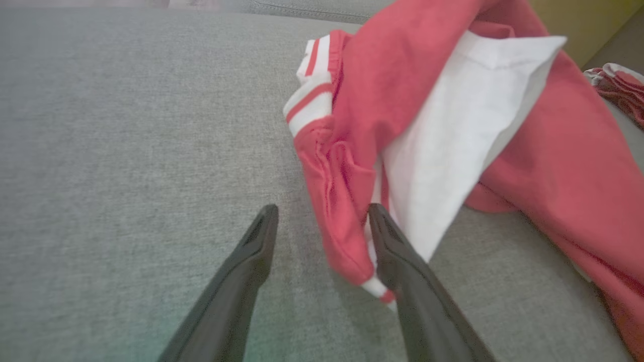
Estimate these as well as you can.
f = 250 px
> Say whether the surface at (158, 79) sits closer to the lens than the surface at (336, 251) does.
No.
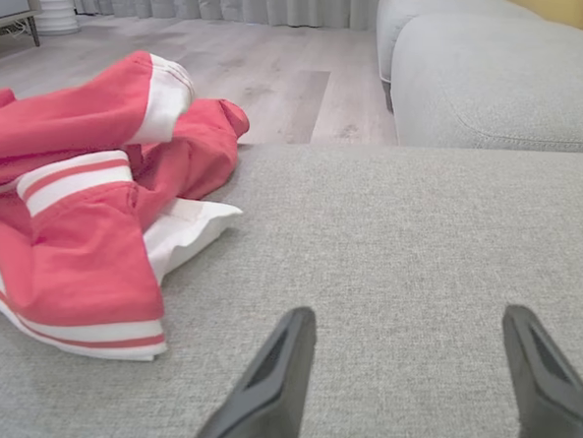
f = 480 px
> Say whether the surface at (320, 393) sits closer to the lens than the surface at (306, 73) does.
Yes.
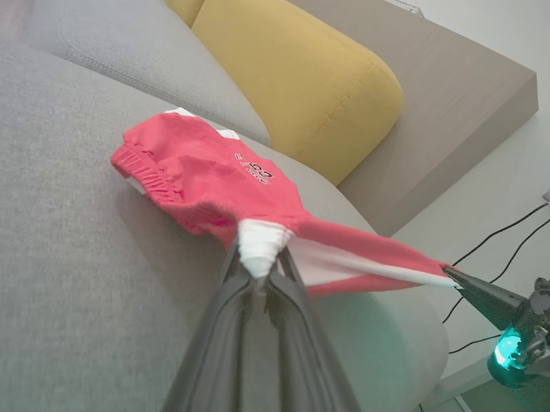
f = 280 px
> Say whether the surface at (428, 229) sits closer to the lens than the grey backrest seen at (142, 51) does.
No.
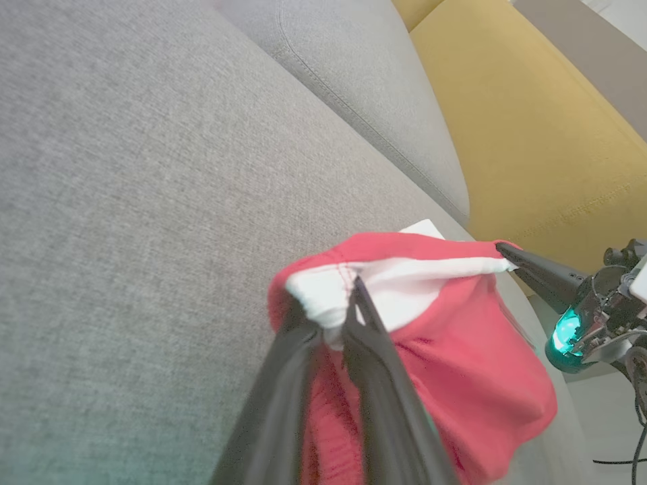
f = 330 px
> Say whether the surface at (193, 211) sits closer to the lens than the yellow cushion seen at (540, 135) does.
Yes.
